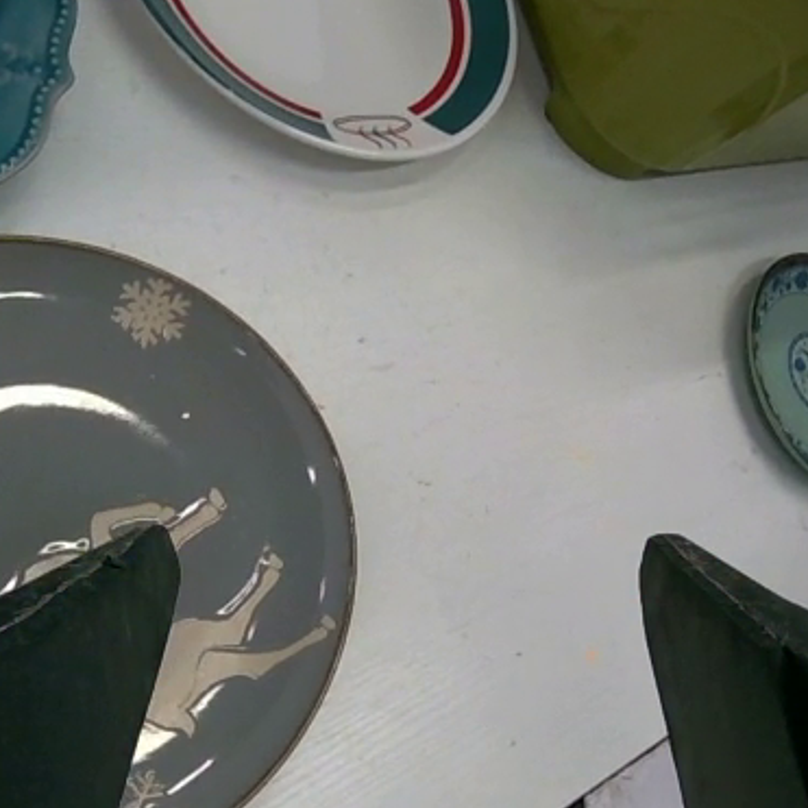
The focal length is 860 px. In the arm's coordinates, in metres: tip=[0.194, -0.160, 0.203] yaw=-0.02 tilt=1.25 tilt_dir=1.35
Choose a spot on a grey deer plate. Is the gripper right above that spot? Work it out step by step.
Grey deer plate: pixel (16, 469)
Where the gripper would land: (147, 639)
Error right in the image ≈ -0.051 m
Error up in the image ≈ 0.053 m
Image right, in the arm's axes = (cos(yaw), sin(yaw)) = (cos(-0.02), sin(-0.02)) = (1.000, -0.020)
Image up, in the arm's axes = (-sin(yaw), cos(yaw)) = (0.020, 1.000)
Move = error right · image right + error up · image up = -0.051 · (1.000, -0.020) + 0.053 · (0.020, 1.000) = (-0.050, 0.054) m
Target = tip + move = (0.194, -0.160) + (-0.050, 0.054) = (0.144, -0.106) m
Distance to move = √((-0.050)² + 0.054²) = 0.074 m
Lined up (within 0.02 m)? 0.074 ≥ 0.02, so no
